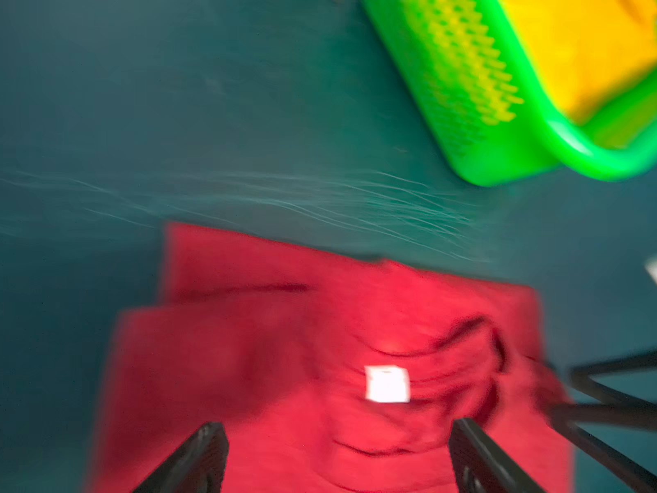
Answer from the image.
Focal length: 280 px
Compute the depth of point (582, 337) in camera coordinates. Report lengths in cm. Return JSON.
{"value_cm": 24.7}
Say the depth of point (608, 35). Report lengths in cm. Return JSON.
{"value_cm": 28.9}
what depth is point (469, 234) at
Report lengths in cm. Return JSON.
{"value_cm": 22.6}
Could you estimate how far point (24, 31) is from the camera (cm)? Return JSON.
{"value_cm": 16.0}
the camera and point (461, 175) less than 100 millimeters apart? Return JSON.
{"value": false}
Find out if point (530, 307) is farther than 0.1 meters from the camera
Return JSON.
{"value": true}
